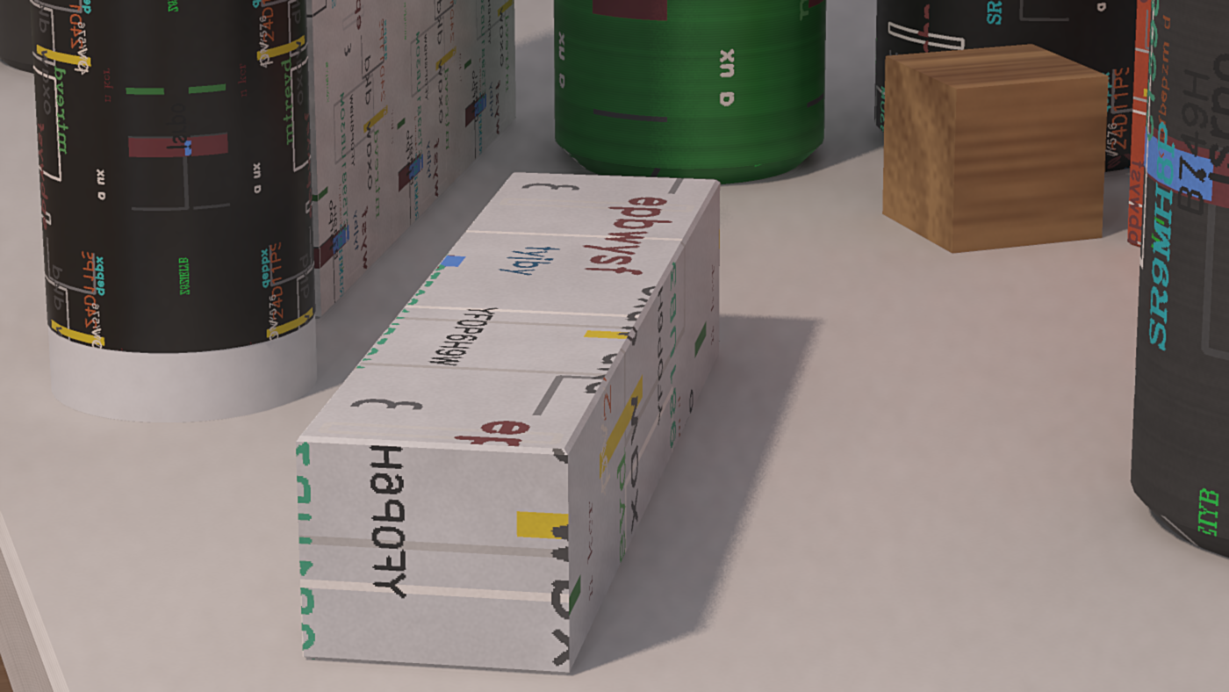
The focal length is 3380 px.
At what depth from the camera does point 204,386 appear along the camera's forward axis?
2.296 ft

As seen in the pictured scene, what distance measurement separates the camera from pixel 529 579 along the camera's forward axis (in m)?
0.564

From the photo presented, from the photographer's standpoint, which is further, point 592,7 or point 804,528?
point 592,7

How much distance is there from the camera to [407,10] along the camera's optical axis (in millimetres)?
837

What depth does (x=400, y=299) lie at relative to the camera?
2.588 ft

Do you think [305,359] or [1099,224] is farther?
[1099,224]

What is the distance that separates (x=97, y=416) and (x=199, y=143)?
2.52 inches

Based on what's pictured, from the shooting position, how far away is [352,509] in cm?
56.6

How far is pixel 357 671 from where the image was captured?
571mm

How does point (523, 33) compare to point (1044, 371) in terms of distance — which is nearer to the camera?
point (1044, 371)

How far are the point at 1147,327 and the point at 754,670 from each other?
110 mm

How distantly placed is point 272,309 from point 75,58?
0.218 ft

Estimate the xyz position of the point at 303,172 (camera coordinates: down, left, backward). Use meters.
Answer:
(-0.036, 0.065, -0.708)

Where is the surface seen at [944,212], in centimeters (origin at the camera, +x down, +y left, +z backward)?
(-3.3, -8.1, -82.8)

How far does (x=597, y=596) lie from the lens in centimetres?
59.4

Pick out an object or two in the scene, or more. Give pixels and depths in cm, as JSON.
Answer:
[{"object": "cube", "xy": [995, 147], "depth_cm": 82.3}]

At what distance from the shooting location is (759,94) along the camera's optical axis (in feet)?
2.901

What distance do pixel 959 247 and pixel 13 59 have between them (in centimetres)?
34.1
